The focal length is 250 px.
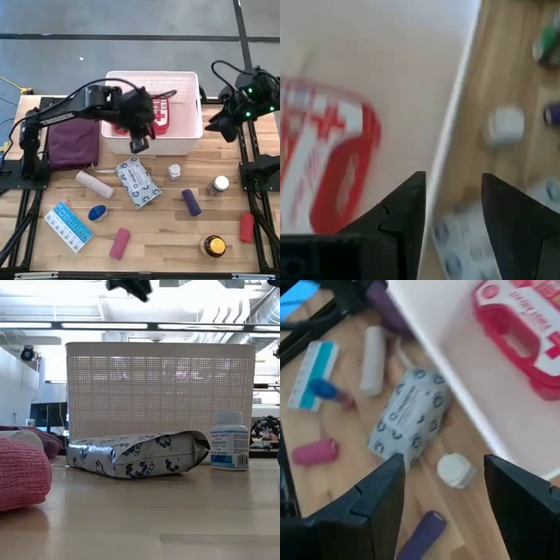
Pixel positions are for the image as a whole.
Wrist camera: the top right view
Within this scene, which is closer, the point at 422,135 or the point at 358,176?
the point at 358,176

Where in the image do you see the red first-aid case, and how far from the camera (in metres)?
[300, 175], 0.329 metres

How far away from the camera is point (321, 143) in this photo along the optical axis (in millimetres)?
338

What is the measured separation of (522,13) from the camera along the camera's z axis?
1.503 ft

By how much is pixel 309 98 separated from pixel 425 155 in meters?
0.188

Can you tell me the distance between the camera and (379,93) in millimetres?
436

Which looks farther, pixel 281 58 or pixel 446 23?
pixel 281 58

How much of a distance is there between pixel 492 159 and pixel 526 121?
0.087 m

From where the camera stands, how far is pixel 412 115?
42.2 cm

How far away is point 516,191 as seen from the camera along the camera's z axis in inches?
3.26

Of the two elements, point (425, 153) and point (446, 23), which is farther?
point (425, 153)

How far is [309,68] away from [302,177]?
0.219m

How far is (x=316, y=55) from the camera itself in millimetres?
446

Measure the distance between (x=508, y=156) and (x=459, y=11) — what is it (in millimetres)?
234

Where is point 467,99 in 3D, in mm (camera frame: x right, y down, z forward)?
(81, -69, 429)

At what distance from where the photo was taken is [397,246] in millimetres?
62

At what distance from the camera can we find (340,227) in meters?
0.335

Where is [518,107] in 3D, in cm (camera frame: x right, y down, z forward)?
(16.7, -5.5, 41.8)
